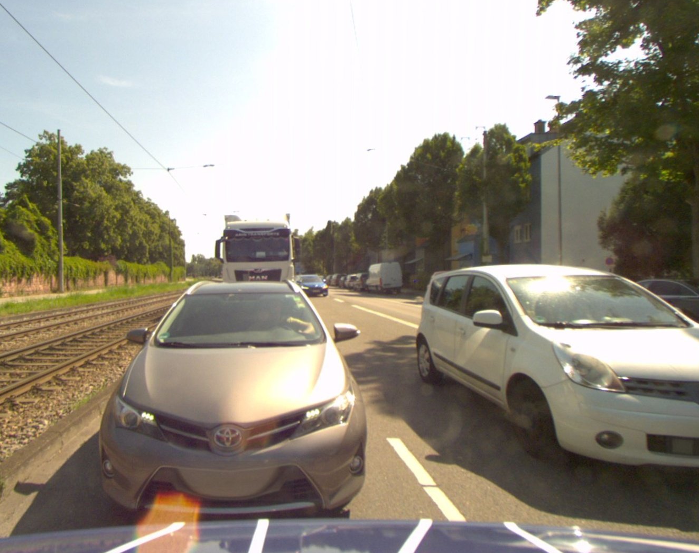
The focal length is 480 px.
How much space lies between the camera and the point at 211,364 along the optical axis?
357 cm

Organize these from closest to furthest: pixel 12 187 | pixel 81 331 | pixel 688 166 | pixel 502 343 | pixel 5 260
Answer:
pixel 502 343 → pixel 81 331 → pixel 688 166 → pixel 5 260 → pixel 12 187

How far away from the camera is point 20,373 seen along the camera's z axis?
7.44m

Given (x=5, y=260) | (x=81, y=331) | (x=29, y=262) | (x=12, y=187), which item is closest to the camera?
(x=81, y=331)

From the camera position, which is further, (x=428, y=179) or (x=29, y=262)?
(x=428, y=179)

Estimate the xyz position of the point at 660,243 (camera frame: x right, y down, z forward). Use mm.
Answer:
(11953, -1307, 21737)

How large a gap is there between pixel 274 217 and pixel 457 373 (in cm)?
1337

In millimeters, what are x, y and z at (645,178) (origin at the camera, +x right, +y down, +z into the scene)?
(11025, -3779, 21025)

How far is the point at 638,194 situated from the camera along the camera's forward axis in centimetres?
2304

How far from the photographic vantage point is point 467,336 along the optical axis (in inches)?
206

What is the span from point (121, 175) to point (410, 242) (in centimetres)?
3756

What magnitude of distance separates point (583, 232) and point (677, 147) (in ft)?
59.9

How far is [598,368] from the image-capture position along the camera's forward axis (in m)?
4.25

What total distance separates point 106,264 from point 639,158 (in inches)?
1685

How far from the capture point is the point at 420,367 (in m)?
6.87

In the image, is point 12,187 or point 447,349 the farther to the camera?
point 12,187

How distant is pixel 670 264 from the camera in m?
21.7

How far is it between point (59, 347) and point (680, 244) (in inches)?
888

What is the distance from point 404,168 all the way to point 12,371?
39.1m

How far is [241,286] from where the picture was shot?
53.0 ft

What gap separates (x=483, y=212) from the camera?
34732mm

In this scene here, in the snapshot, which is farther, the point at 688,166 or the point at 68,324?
the point at 688,166

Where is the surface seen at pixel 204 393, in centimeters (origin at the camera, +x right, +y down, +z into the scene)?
(-96, 76, 299)
